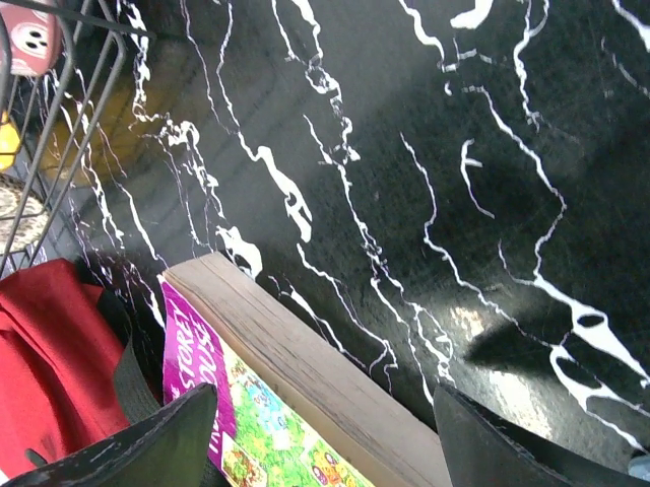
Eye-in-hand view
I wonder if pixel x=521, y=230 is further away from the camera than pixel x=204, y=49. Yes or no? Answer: no
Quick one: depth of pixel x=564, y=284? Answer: roughly 13.3 cm
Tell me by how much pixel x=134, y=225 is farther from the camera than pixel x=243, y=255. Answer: roughly 7.9 cm
